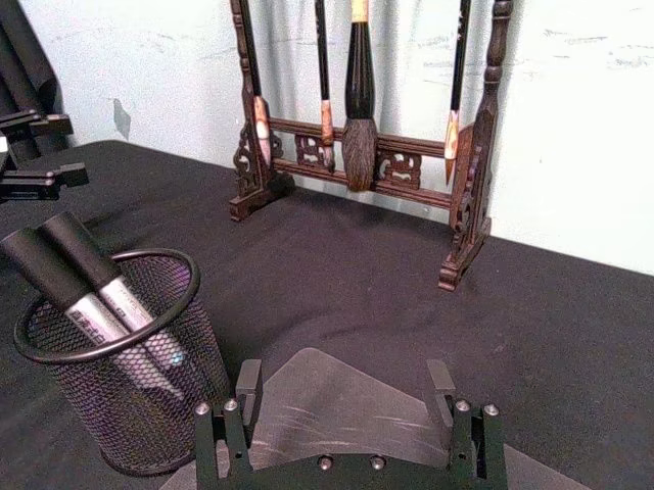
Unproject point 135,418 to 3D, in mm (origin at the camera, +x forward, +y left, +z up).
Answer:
(197, 93, -86)

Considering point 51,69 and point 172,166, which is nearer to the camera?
point 172,166

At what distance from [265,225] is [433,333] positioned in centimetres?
23.3

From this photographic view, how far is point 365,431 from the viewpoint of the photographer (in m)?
0.23

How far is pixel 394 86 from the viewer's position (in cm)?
38.8

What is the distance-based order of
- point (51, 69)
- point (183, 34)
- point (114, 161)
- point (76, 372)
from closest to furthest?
point (76, 372)
point (183, 34)
point (114, 161)
point (51, 69)

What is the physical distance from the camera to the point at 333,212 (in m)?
0.46

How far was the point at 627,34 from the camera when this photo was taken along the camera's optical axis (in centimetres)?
26.8

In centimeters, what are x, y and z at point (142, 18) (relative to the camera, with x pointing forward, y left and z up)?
(58.0, 26.5, 33.0)

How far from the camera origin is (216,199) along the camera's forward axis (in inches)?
20.38

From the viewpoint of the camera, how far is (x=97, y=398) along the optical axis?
18.5 centimetres

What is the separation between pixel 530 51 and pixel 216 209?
0.36 meters

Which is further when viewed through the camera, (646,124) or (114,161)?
(114,161)

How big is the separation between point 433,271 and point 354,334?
10.4 centimetres

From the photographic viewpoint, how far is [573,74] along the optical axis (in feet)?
0.97

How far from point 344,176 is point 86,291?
25.7 centimetres

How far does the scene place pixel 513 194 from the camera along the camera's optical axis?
365mm

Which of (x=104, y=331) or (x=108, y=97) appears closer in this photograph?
(x=104, y=331)

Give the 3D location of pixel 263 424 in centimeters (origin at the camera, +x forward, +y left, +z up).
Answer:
(24.0, 3.7, -10.7)

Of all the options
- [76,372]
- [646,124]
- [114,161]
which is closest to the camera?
[76,372]

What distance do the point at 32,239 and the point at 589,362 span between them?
0.33 meters

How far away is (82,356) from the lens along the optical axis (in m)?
0.17

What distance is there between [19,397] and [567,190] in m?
0.44
